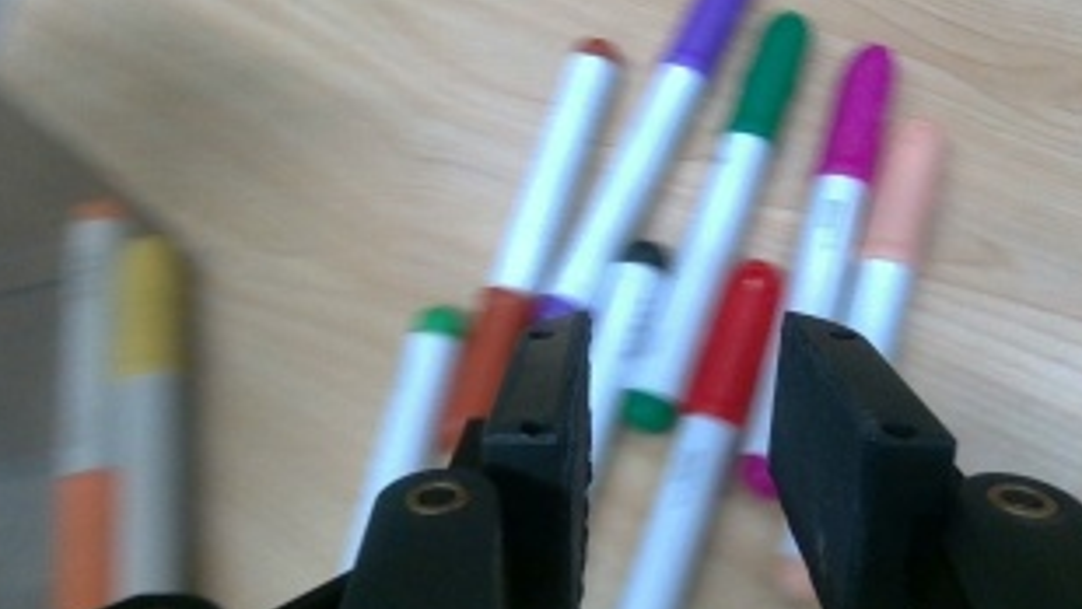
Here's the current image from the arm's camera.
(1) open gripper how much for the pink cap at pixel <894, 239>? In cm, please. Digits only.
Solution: 1.5
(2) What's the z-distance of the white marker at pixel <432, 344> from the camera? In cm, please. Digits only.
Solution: 21.4
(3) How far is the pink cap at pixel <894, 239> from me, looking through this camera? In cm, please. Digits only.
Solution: 20.3
